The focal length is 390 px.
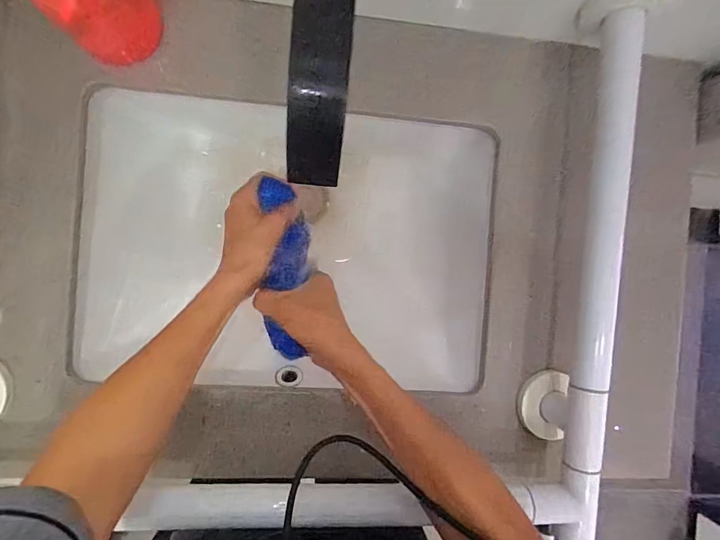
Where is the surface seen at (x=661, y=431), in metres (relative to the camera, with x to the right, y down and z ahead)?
(1.049, 0.561, 1.371)

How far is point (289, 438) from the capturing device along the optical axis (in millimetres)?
415

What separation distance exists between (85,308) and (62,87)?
0.226 meters

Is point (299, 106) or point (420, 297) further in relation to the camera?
point (420, 297)

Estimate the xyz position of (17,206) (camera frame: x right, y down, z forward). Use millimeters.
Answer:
(-342, -63, 393)

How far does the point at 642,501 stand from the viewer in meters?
1.536

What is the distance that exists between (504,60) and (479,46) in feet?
0.109

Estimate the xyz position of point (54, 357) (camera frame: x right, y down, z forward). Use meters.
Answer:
(-0.307, 0.087, 0.395)

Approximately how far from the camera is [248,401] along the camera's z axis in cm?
41.7

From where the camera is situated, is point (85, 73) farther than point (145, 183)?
No

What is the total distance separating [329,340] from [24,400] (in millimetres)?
313

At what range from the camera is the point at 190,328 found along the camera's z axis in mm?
322

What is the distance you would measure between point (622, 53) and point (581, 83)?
0.065 meters

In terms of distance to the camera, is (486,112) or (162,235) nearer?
(486,112)

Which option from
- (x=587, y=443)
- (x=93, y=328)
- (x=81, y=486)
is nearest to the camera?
(x=81, y=486)

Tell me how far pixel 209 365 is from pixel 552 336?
0.399 meters

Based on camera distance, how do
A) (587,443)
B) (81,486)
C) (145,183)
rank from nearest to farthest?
(81,486), (587,443), (145,183)

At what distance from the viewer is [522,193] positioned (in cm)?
44.3

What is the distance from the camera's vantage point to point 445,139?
483 millimetres

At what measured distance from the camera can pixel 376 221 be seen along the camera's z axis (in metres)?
0.533

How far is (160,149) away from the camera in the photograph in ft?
1.609

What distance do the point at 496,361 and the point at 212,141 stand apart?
456 millimetres

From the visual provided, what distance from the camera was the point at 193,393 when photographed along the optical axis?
16.07 inches
